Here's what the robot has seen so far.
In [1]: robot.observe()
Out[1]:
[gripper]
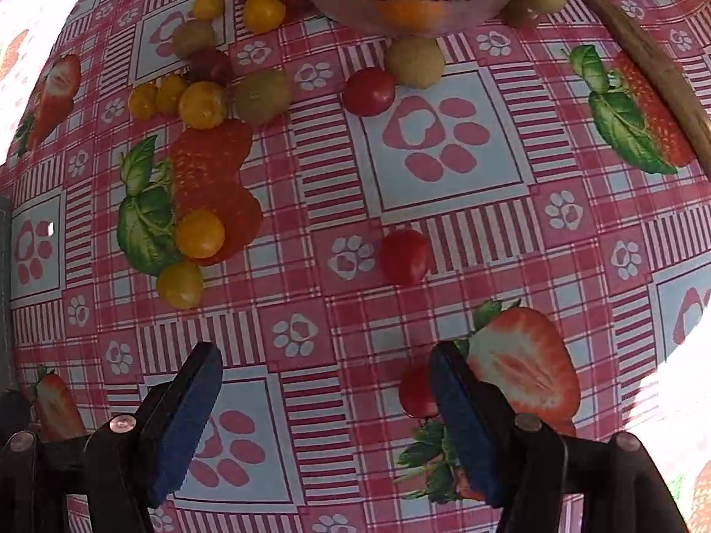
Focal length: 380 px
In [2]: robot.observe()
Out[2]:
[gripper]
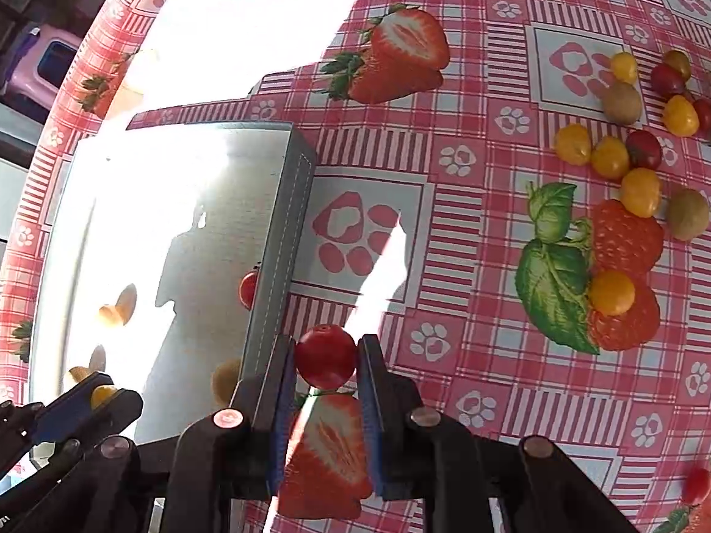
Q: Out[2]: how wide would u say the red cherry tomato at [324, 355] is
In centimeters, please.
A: It measures about 2.1 cm.
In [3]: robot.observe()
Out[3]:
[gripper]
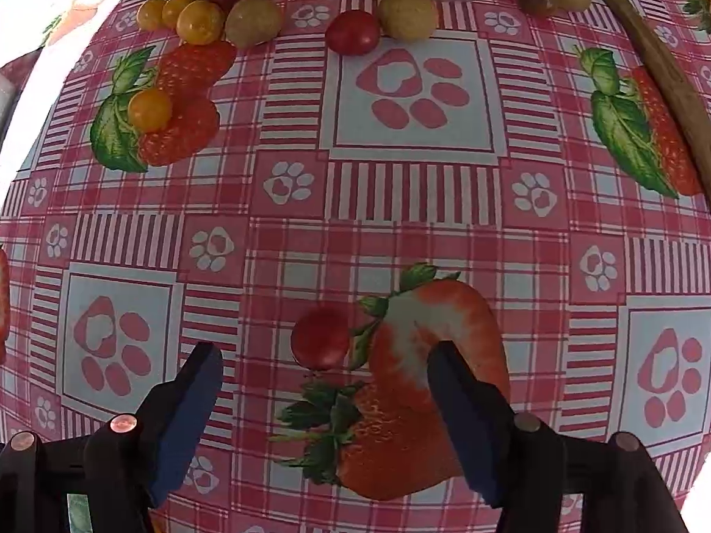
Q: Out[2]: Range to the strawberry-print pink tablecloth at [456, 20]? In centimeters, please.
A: I'd estimate 20.0 cm.
